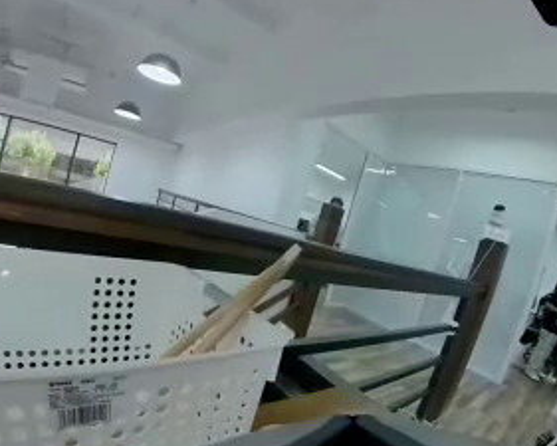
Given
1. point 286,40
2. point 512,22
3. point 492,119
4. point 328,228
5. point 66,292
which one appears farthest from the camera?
point 286,40

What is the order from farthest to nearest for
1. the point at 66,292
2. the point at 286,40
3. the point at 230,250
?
the point at 286,40 → the point at 230,250 → the point at 66,292

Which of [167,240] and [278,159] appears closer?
[167,240]

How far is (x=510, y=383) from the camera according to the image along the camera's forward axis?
7.927ft

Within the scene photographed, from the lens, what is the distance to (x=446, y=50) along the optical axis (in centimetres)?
180.8

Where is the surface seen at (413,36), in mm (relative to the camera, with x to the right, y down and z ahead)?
(990, -1531, 2091)

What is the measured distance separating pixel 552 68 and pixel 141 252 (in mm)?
2079

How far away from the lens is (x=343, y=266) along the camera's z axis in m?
0.624

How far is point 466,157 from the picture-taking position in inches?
129.19

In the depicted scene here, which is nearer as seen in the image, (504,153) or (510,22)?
(510,22)

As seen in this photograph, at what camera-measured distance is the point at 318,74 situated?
117.09 inches

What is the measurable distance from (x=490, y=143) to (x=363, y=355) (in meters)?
2.920

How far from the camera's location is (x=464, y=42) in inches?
67.11

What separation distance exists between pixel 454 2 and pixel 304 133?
6.796 ft

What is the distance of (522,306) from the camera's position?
96.81 inches

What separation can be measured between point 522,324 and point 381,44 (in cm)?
315.4

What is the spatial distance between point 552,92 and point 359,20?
205.7 centimetres

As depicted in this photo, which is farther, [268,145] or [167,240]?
[268,145]

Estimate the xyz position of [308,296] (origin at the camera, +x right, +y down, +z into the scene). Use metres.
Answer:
(0.244, 0.626, 2.509)

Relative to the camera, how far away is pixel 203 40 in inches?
177.80

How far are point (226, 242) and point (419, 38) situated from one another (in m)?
2.436

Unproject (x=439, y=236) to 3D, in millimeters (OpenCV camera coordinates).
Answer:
(2017, 133, 3444)

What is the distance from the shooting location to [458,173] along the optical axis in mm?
3416
